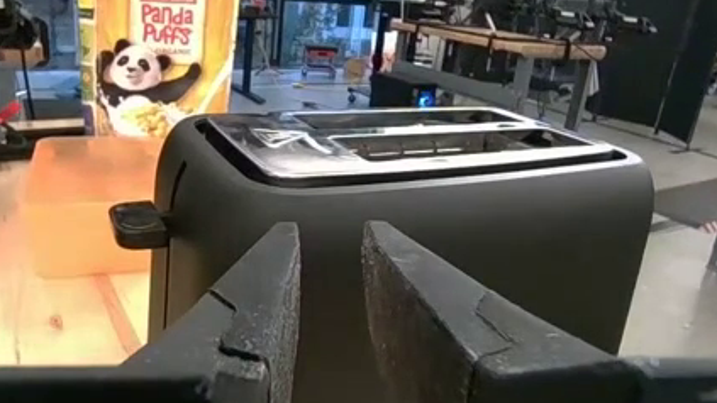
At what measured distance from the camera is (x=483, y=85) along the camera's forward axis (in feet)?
10.02

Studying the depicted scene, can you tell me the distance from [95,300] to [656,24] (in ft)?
15.93

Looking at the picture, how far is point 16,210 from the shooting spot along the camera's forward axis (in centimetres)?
51.2

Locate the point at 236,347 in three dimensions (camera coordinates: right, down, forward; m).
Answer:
(-0.014, 0.016, 0.061)

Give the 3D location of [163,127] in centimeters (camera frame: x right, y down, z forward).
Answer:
(-23.7, -8.9, 64.8)

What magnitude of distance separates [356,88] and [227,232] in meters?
3.73

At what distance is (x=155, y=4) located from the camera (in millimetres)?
590

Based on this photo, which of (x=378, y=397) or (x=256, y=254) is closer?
(x=256, y=254)

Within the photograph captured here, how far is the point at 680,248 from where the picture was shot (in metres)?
2.72

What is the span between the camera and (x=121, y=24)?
580 mm

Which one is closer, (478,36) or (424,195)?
(424,195)

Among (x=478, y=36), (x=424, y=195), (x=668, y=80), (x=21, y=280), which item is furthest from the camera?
(x=668, y=80)

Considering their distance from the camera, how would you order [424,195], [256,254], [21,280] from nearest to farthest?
[256,254], [424,195], [21,280]

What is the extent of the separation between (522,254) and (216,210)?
0.400 feet

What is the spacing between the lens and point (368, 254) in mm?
107

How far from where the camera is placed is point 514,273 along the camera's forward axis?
23.0cm

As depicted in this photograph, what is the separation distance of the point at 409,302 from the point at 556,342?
2.2cm

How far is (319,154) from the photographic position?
216 mm

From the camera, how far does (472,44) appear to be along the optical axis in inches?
109.46

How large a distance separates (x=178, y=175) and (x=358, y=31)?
159.62 inches

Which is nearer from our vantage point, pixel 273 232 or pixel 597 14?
pixel 273 232

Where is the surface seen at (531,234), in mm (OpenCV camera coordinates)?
(67, 13, 229)

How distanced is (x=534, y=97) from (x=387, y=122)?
320.8cm
